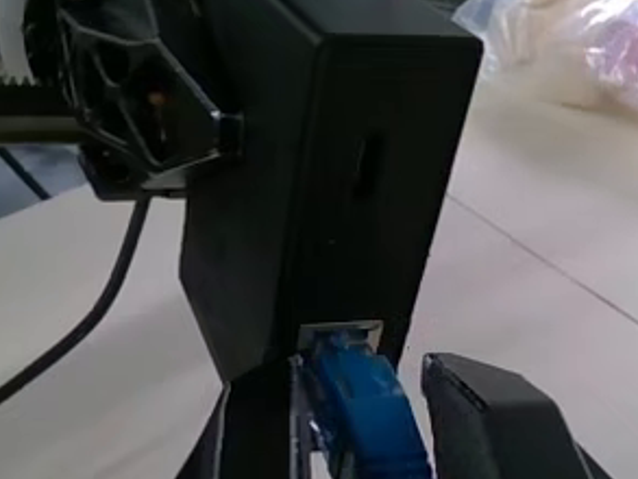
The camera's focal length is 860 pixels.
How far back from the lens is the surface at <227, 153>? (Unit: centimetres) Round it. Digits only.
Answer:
11
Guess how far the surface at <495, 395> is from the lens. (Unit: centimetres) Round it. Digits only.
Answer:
8
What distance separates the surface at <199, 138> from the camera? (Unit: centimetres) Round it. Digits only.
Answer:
11
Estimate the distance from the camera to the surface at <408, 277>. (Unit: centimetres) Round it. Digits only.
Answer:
11
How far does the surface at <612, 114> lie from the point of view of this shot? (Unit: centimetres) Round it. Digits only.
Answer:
53
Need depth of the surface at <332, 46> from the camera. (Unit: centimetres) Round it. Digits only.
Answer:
9
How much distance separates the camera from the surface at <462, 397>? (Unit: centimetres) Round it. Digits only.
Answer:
8
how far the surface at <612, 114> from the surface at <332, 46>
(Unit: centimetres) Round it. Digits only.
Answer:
47
